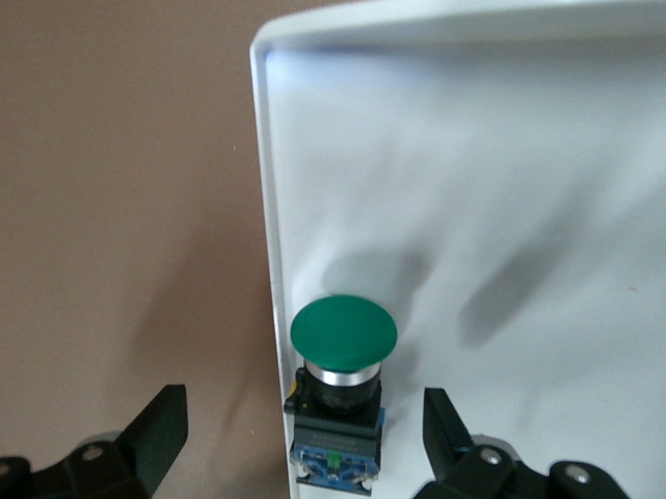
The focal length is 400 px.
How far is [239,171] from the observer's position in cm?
22.6

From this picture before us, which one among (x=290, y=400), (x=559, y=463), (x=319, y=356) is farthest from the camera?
(x=290, y=400)

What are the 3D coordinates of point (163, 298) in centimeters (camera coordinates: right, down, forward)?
(-11.1, 3.2, 26.3)

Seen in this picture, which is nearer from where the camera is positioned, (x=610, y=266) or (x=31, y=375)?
(x=610, y=266)

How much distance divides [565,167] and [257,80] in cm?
15.5

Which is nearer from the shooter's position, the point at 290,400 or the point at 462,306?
the point at 290,400

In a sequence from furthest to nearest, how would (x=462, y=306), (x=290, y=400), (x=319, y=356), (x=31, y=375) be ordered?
(x=31, y=375)
(x=462, y=306)
(x=290, y=400)
(x=319, y=356)

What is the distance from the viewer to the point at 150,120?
0.222 meters

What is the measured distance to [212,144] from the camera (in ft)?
0.729

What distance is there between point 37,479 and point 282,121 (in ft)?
0.554

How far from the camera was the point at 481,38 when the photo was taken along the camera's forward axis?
0.590ft

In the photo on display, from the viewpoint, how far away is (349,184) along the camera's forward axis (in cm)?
21.3

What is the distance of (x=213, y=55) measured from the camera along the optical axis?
0.204 m

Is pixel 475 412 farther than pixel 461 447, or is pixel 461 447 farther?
pixel 475 412

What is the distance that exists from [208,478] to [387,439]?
0.534ft

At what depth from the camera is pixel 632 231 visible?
0.648 ft

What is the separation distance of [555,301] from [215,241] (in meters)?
0.196

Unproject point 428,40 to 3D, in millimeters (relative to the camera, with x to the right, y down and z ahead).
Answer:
(44, -95, 182)

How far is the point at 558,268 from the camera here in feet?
0.689

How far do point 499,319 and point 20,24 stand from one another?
0.302 m

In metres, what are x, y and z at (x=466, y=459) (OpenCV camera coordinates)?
(0.035, 0.054, 0.103)

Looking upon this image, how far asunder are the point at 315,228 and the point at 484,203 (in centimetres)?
9.0

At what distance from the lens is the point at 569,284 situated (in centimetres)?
21.2
